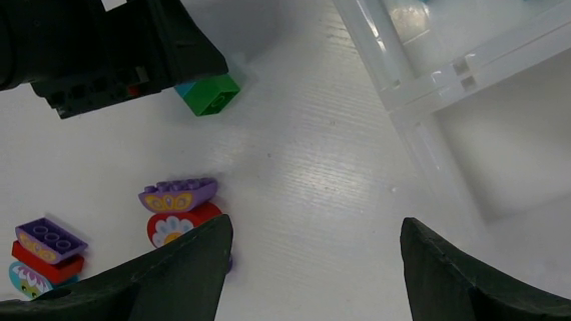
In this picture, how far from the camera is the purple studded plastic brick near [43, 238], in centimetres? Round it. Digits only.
42

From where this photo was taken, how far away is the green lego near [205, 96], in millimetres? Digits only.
308

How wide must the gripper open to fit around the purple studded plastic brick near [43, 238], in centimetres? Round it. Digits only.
4

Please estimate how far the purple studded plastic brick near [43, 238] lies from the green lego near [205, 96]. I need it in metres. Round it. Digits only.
0.27

